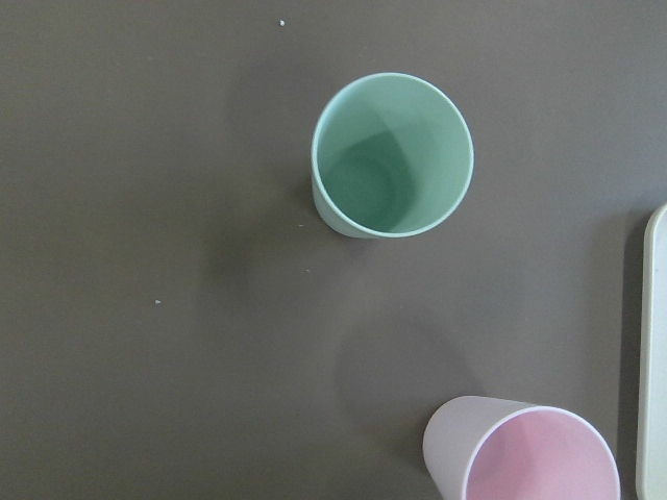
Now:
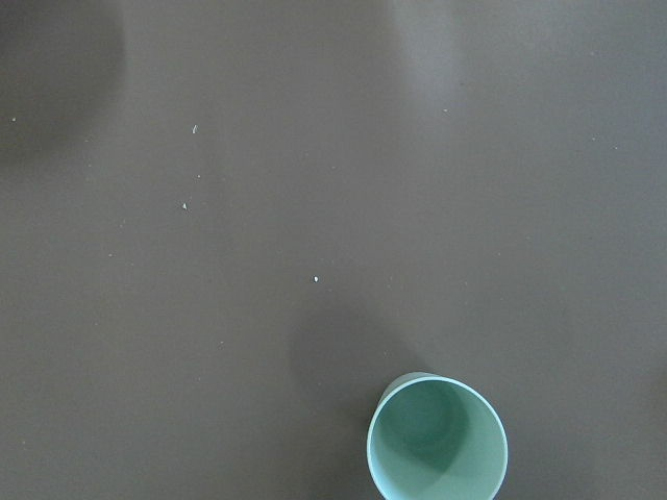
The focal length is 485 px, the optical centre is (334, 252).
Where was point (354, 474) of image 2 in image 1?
[268, 242]
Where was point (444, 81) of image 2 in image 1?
out of view
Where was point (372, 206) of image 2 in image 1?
out of view
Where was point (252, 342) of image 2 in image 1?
[185, 65]
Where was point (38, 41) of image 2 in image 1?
out of view
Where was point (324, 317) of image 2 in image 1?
[278, 62]
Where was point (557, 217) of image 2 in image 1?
[543, 39]
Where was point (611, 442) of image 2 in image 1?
[546, 274]
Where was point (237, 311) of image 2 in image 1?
[175, 26]
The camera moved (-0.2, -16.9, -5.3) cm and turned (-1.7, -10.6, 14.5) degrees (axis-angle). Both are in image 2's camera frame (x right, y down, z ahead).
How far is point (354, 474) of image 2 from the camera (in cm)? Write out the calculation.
In image 1: (268, 242)
Lens distortion: small
Without the rotation = (268, 242) rotated by (1.7, 10.6, -14.5) degrees = (355, 233)
Shift in y = 233 − 474 = -241 px
Pixels from centre = 233 − 252 = -19 px
Depth = (focal length × move down − pixels from centre × move ahead) / shift = (485 × (-16.9) − (-19) × (-5.3)) / (-241) = (-8196.5 − 100.7) / (-241) = -8297.2 / (-241) = 34.4 cm
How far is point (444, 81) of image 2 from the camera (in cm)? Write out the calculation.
In image 1: out of view, so can't triangulate
Depth ≈ 36.5 cm
